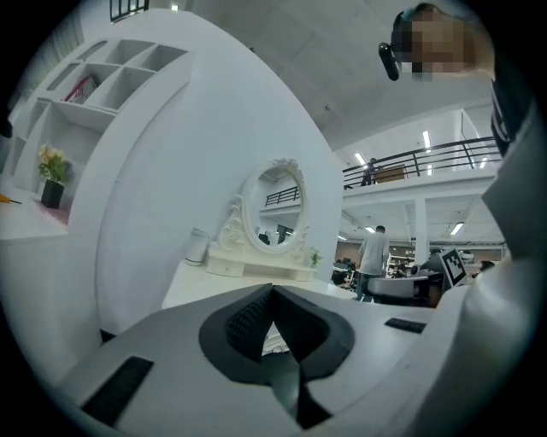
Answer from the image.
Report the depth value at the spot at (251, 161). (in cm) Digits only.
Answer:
84.5
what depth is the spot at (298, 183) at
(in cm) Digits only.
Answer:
101.2
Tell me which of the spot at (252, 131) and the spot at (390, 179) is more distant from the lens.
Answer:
spot at (390, 179)
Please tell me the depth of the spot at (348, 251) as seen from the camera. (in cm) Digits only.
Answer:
623.2
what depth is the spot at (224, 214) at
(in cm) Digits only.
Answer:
73.8
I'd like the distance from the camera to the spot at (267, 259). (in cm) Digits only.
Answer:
81.9
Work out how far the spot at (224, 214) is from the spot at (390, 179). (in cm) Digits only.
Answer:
390.5
